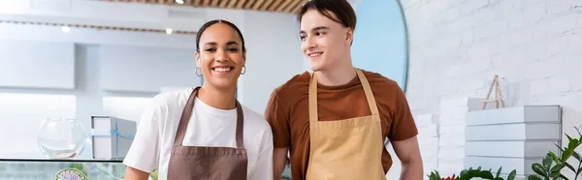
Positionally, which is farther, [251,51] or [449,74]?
[251,51]

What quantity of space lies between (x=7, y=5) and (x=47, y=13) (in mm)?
393

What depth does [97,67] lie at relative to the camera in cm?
623

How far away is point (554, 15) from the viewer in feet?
6.06

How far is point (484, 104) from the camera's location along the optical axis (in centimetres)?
211

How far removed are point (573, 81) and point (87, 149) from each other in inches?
80.7

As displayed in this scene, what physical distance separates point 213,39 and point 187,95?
173 millimetres

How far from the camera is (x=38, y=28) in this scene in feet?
19.3

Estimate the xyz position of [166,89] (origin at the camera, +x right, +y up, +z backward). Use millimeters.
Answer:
(-1518, 6, -6223)

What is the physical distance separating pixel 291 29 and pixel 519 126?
4.01m

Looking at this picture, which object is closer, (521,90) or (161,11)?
(521,90)

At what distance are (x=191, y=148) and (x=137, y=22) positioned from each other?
4.45m

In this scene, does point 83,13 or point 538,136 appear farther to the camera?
point 83,13

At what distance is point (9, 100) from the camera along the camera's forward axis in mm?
6062

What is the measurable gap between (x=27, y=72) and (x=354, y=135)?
18.1 ft

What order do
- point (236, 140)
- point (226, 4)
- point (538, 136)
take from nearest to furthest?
point (236, 140) → point (538, 136) → point (226, 4)

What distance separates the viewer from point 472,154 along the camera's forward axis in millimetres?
2104

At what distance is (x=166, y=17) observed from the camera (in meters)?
5.43

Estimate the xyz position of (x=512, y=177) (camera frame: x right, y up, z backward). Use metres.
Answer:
(0.71, -0.28, -1.64)

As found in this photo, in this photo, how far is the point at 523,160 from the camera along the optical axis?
1763mm

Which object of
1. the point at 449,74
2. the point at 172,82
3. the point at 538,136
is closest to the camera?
the point at 538,136

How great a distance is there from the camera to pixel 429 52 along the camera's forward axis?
276cm

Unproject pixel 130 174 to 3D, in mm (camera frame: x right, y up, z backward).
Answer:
(-398, -211, -1269)
